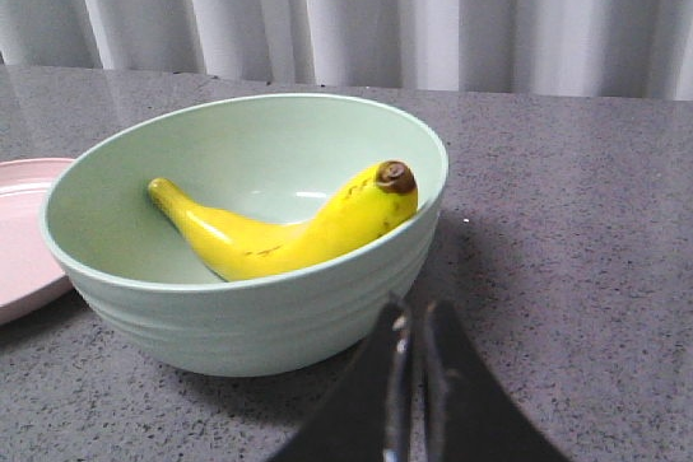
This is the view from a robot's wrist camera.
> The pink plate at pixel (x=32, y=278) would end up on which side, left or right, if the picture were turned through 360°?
left
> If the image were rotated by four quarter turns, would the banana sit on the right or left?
left
